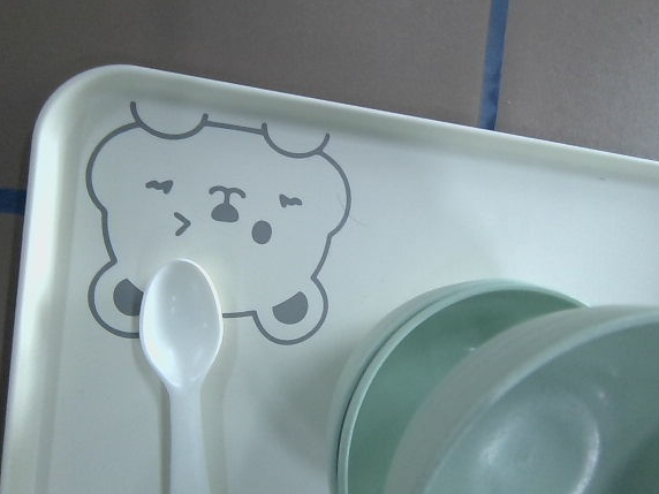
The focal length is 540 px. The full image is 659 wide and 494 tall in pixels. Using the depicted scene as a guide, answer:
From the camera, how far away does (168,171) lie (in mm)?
231

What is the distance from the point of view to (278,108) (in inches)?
9.46

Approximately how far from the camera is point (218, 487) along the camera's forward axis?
24.0cm

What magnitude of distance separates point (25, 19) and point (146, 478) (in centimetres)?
19.6

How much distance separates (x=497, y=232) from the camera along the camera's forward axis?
0.898 feet

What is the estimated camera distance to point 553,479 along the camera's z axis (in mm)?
200

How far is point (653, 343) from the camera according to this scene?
0.587ft

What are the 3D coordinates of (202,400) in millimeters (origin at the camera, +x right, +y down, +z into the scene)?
(-56, 67, 236)

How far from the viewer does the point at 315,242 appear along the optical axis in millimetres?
249

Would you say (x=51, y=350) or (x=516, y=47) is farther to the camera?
(x=516, y=47)

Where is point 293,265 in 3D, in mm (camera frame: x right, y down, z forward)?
(-17, 8, 246)

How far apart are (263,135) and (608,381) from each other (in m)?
0.17

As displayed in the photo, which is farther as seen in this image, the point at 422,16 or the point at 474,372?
the point at 422,16

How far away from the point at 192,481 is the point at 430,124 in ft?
0.64

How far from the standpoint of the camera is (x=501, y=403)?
0.19 m

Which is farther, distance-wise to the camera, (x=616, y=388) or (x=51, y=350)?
(x=51, y=350)

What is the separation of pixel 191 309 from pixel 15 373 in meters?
0.07

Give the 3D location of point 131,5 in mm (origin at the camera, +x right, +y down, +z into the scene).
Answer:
(-82, -100, 224)

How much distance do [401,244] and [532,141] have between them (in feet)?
0.28

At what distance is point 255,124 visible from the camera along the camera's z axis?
23.9 centimetres

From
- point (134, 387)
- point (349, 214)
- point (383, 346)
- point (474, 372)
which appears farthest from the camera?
point (349, 214)

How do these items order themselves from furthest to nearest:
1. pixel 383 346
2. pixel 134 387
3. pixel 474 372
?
pixel 134 387
pixel 383 346
pixel 474 372

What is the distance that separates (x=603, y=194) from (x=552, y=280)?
0.185 ft
